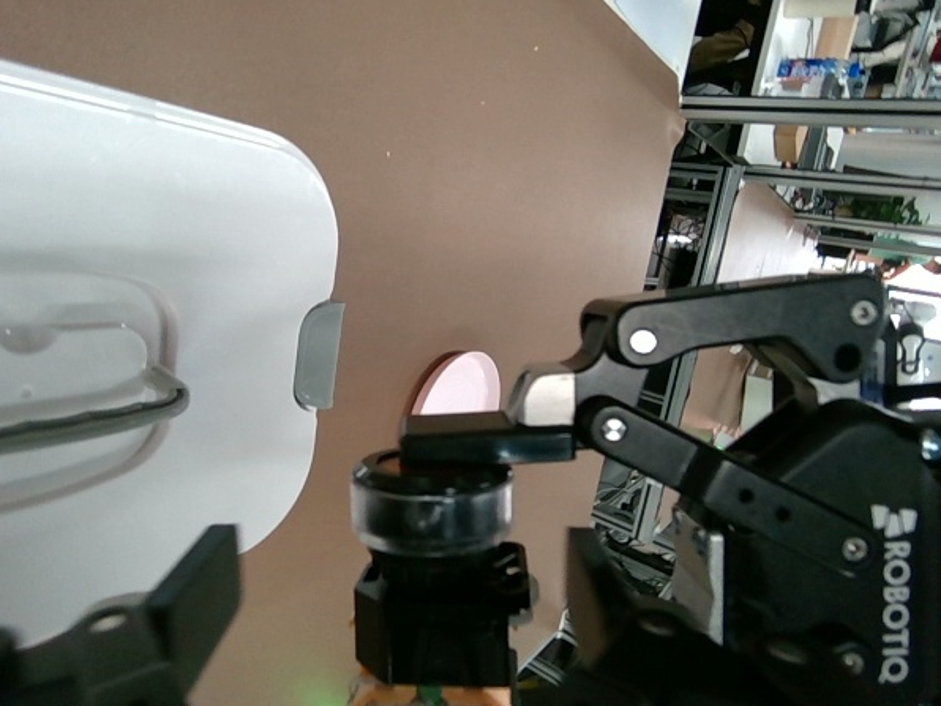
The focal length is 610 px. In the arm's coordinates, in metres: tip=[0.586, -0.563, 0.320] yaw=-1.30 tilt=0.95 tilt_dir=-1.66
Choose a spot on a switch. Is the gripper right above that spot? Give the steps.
Switch: at (431, 582)
Spot straight below the gripper: (139, 420)
Error right in the image ≈ 0.020 m
Error up in the image ≈ -0.025 m
Image right, in the arm's axes = (cos(yaw), sin(yaw)) = (cos(-1.30), sin(-1.30)) = (0.267, -0.964)
Image up, in the arm's axes = (-sin(yaw), cos(yaw)) = (0.964, 0.267)
Move = error right * image right + error up * image up = 0.020 * (0.267, -0.964) + (-0.025) * (0.964, 0.267) = (-0.019, -0.026) m
New position = tip + move = (0.586, -0.563) + (-0.019, -0.026) = (0.567, -0.589) m
Distance to move = sqrt((-0.019)^2 + (-0.026)^2) = 0.032 m
Lined up (within 0.02 m)? 0.032 >= 0.02, so no
